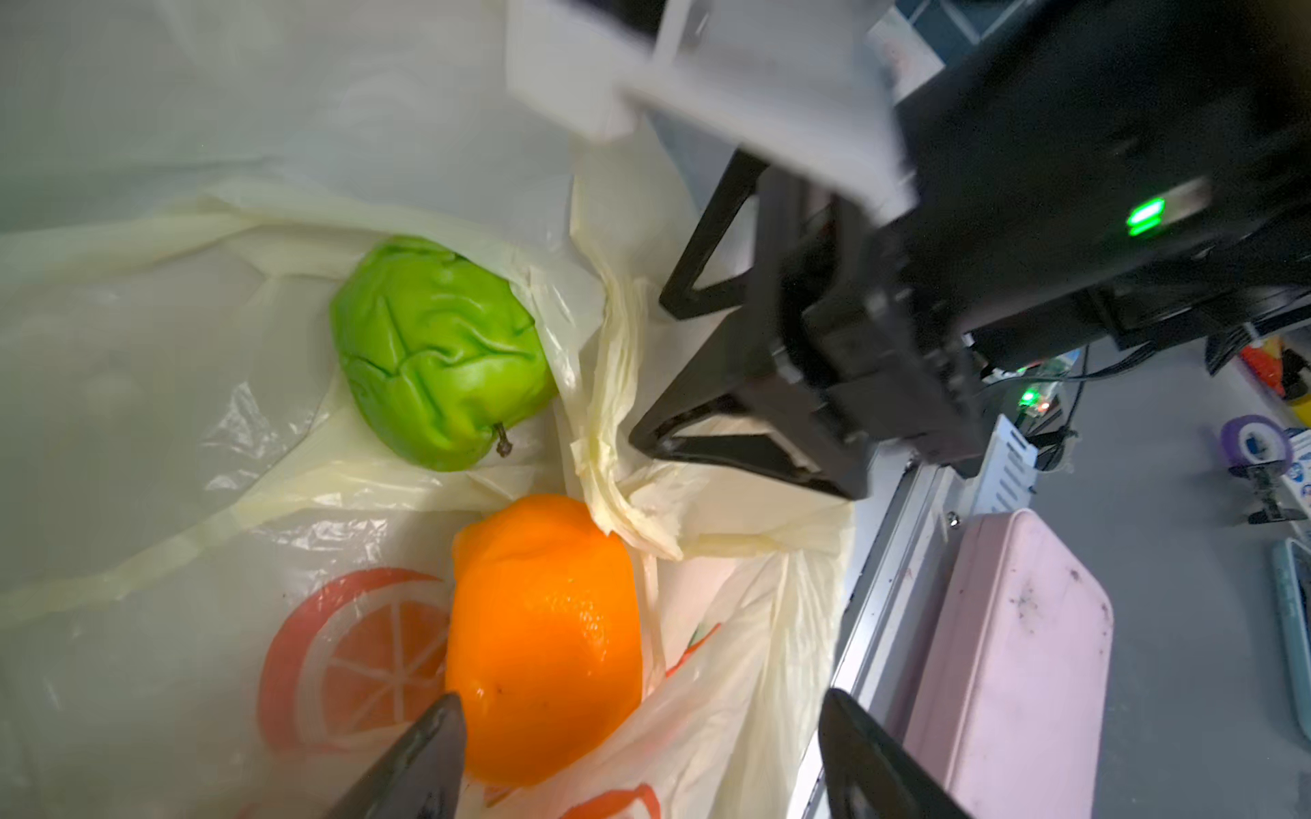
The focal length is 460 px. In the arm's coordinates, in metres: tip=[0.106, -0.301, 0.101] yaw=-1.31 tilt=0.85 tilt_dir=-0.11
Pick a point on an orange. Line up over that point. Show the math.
Orange: at (543, 643)
Spot straight below the gripper: (587, 688)
Error right in the picture ≈ -0.013 m
Error up in the picture ≈ 0.011 m
Picture right, in the arm's axes = (cos(yaw), sin(yaw)) = (cos(-1.31), sin(-1.31)) = (0.258, -0.966)
Picture up, in the arm's axes = (-sin(yaw), cos(yaw)) = (0.966, 0.258)
Move = error right × picture right + error up × picture up = -0.013 × (0.258, -0.966) + 0.011 × (0.966, 0.258) = (0.007, 0.015) m
New position = tip + move = (0.106, -0.301) + (0.007, 0.015) = (0.113, -0.286) m
Length of the move = √(0.007² + 0.015²) = 0.017 m
Lined up before moving (within 0.02 m)? 0.017 < 0.02, so yes
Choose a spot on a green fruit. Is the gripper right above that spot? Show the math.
Green fruit: at (434, 336)
Spot straight below the gripper: (587, 688)
Error right in the picture ≈ -0.049 m
Error up in the picture ≈ 0.092 m
Picture right, in the arm's axes = (cos(yaw), sin(yaw)) = (cos(-1.31), sin(-1.31)) = (0.258, -0.966)
Picture up, in the arm's axes = (-sin(yaw), cos(yaw)) = (0.966, 0.258)
Move = error right × picture right + error up × picture up = -0.049 × (0.258, -0.966) + 0.092 × (0.966, 0.258) = (0.076, 0.071) m
New position = tip + move = (0.106, -0.301) + (0.076, 0.071) = (0.182, -0.230) m
Length of the move = √(0.076² + 0.071²) = 0.104 m
Lined up (within 0.02 m)? 0.104 ≥ 0.02, so no
